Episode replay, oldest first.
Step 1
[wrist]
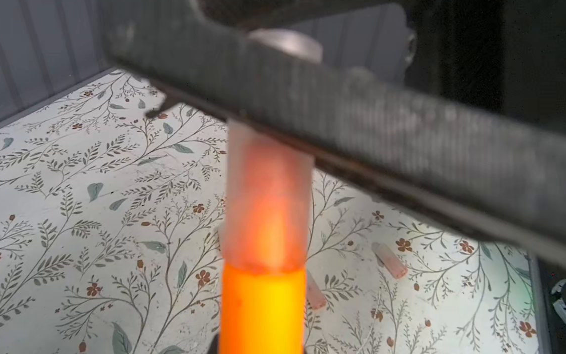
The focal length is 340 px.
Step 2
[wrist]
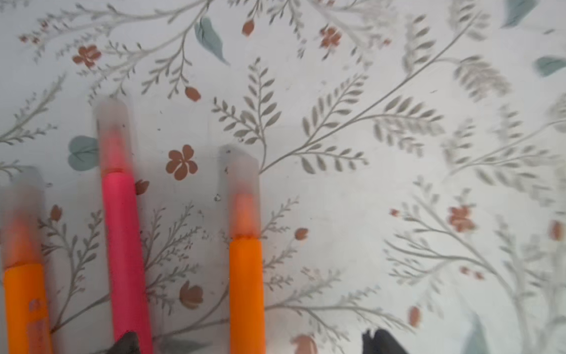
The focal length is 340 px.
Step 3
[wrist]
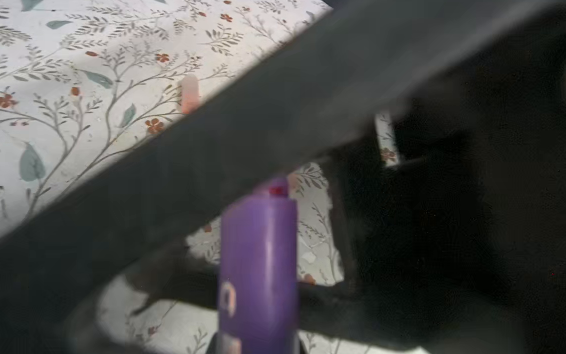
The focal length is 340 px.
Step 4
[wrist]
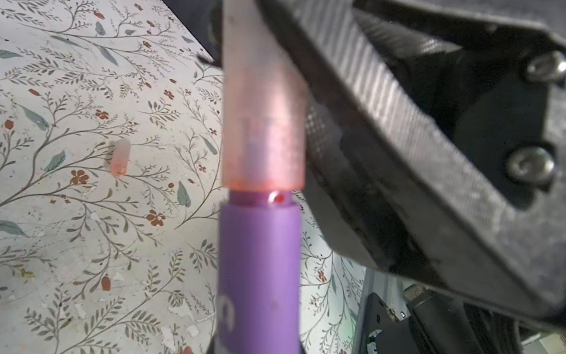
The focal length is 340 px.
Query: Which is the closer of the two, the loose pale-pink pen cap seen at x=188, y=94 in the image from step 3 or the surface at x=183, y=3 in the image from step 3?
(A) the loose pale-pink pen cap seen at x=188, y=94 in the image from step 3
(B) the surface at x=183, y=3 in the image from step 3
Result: (A)
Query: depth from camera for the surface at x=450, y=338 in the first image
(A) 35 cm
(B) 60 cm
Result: (A)
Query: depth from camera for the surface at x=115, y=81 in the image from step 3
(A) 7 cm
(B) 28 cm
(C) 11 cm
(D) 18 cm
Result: (B)
